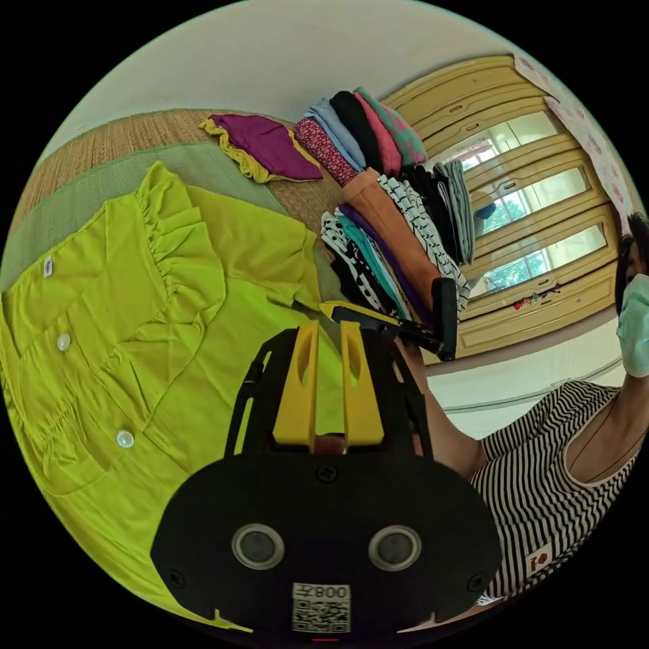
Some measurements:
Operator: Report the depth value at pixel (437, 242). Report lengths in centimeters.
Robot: The depth is 39.3 centimeters.
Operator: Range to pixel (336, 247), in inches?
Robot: Maybe 19.0 inches.
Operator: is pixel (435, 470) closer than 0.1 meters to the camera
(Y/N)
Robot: Y
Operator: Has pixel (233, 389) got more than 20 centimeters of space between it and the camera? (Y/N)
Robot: Y
